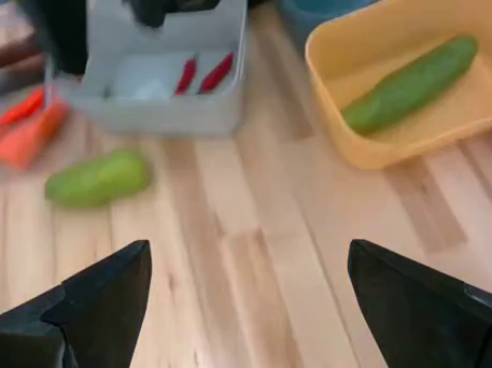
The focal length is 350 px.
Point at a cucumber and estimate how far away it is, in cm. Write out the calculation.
Pixel: (413, 85)
Edge pixels: (402, 66), (424, 103)
Size in pixels = √((424 - 402)² + (103 - 66)²) = 43 px
Physical size ≈ 4.4 cm
Distance from the camera = focal length × physical size / size in pixels = 350 × 4.4 / 43 = 35.8 cm
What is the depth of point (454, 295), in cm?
6.8
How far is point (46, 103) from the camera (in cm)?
43.7
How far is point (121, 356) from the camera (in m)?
0.084
